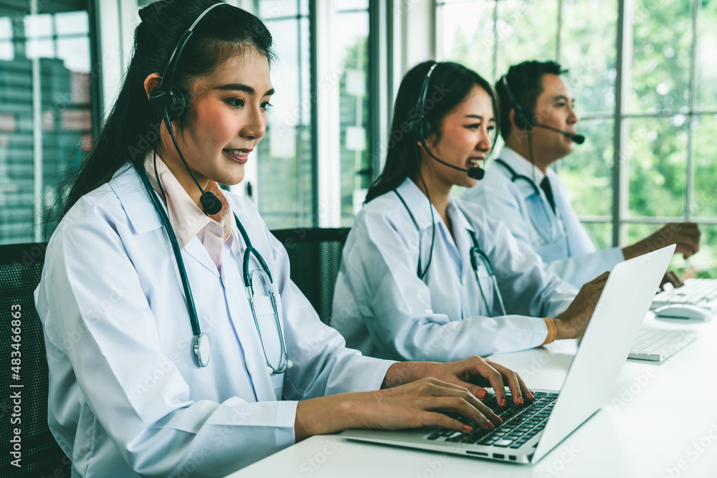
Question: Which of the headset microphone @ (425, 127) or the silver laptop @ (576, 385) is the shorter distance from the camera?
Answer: The silver laptop is nearer.

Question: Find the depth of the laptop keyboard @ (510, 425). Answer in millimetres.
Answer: Around 994 millimetres.

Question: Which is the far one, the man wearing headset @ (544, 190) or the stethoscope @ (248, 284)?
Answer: Probably the man wearing headset.

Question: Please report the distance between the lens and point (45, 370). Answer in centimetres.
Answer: Depth: 108.7 centimetres.

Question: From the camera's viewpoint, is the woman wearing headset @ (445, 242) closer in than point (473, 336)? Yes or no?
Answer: no

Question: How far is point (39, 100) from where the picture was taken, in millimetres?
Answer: About 1919 millimetres.

